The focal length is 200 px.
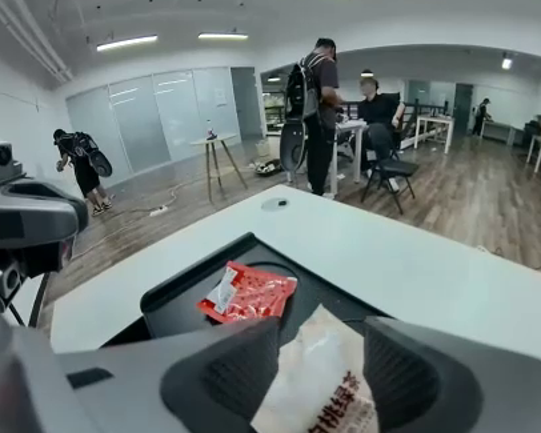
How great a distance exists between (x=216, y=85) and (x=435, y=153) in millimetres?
5822

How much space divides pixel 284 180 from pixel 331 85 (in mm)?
1589

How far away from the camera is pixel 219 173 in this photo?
9.213 ft

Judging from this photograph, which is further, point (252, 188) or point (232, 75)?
point (232, 75)

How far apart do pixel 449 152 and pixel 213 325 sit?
4994 millimetres

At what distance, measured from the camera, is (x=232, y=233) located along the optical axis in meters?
0.407

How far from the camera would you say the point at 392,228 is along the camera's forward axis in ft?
1.049

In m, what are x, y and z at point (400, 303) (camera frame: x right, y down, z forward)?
(0.153, 0.108, 0.198)

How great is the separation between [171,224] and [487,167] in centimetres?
499.3

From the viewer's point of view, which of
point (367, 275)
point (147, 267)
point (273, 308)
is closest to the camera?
point (273, 308)

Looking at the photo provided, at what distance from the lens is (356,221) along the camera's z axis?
36.0 centimetres

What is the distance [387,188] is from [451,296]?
222.9 cm

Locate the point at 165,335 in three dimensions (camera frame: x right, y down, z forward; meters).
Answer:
(-0.090, 0.095, 0.150)

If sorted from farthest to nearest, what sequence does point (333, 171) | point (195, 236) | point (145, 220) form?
point (145, 220)
point (333, 171)
point (195, 236)

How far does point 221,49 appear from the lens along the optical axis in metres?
4.870

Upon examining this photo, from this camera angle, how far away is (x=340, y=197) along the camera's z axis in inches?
80.13

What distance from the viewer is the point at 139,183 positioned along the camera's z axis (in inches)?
164.29

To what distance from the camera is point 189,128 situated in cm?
529.4

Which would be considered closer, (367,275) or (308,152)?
(367,275)

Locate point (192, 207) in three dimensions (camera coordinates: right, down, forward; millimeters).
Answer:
(-978, -116, 2550)

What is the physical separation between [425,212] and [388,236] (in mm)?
1755

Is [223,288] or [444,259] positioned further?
[444,259]

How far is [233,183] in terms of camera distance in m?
3.067
